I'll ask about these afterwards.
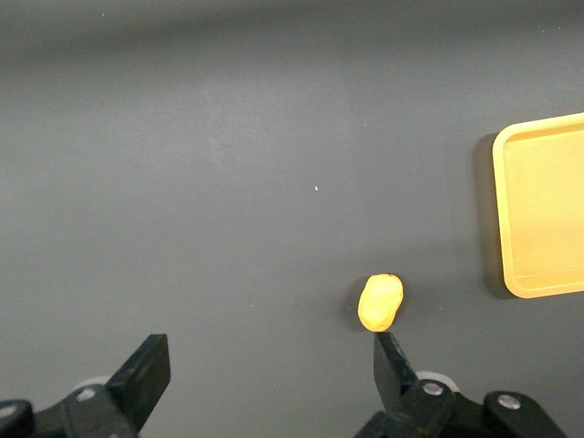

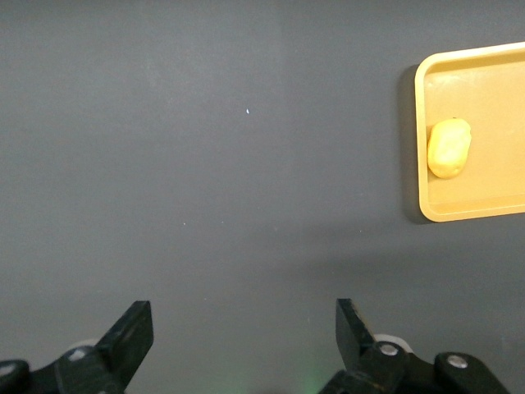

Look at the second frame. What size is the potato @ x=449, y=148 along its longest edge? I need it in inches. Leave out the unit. 3.6
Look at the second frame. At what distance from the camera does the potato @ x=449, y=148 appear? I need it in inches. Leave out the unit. 19.0
